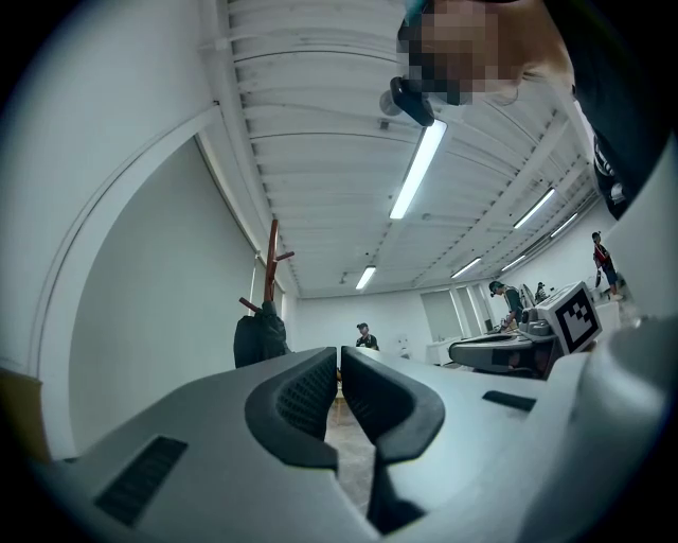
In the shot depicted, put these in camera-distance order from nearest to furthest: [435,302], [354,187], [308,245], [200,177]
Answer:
[200,177], [354,187], [308,245], [435,302]

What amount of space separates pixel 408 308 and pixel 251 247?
16.661 feet

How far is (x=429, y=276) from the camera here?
15.938ft

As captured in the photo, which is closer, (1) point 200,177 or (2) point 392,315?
(1) point 200,177

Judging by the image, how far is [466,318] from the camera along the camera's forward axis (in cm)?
522.1

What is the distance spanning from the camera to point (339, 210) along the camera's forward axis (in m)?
2.22

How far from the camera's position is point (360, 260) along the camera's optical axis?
3610mm

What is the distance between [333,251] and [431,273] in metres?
3.45

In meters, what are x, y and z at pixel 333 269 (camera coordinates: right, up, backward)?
(-0.143, 0.028, -3.856)

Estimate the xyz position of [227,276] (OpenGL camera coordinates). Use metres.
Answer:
(-1.151, -0.054, -1.453)

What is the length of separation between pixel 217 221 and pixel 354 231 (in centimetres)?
200.7

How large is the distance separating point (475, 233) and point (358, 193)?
315.7cm

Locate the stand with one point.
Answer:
(271, 263)

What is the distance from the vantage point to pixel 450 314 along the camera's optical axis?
5.30m

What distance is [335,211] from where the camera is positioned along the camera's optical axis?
2233mm

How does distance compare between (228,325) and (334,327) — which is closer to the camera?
(228,325)

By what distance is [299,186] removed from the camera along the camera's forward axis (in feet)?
5.81

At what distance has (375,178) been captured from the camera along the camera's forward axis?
1803 millimetres
